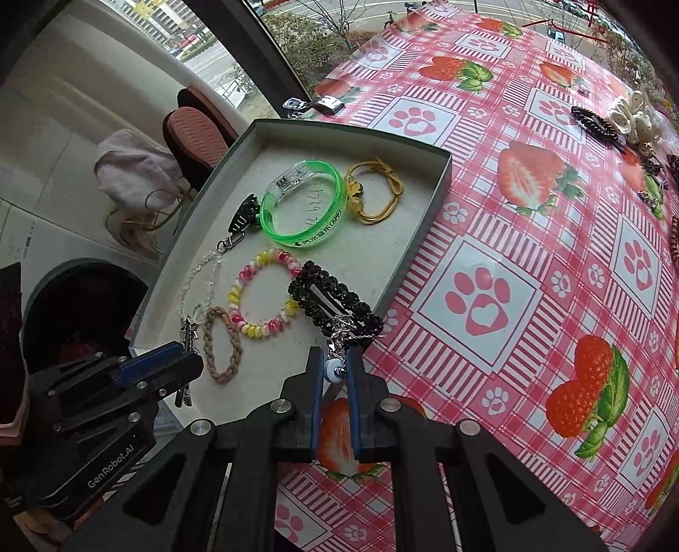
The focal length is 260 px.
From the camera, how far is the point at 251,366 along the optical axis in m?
0.197

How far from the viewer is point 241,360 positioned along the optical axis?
7.93 inches

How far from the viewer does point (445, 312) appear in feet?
0.529

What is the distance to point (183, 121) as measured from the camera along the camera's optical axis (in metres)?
0.341

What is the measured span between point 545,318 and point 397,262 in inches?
4.58

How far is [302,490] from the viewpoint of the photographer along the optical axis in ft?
0.539

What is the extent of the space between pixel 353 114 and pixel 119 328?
2.518ft

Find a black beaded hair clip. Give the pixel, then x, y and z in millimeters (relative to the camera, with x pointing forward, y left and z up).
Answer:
(331,297), at (155, 1, -5)

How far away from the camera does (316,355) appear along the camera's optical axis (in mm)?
109

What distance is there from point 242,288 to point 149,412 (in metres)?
0.134

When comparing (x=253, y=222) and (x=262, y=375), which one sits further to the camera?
(x=253, y=222)

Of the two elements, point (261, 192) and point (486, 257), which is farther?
point (261, 192)

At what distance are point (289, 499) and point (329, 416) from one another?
0.091 m

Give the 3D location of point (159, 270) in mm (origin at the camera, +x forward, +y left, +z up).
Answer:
(228, 180, 20)

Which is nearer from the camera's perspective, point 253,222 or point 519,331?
point 519,331

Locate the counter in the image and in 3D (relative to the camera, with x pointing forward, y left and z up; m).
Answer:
[531, 255], at (0.145, -0.141, 0.024)

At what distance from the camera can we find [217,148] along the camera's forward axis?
1.424 feet

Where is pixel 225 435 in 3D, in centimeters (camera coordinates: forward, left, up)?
(6.7, 3.3, -4.5)

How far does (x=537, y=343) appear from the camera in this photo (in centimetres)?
13.2
